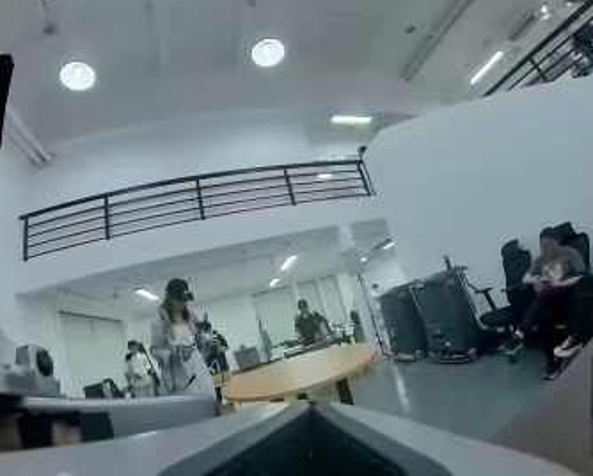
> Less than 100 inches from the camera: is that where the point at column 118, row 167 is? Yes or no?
No.
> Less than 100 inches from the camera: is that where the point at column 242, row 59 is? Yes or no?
No.
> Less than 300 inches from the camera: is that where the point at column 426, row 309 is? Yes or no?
Yes.
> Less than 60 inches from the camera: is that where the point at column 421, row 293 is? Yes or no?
No.
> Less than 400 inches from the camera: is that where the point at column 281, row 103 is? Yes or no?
Yes.
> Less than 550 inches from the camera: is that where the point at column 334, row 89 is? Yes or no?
Yes.
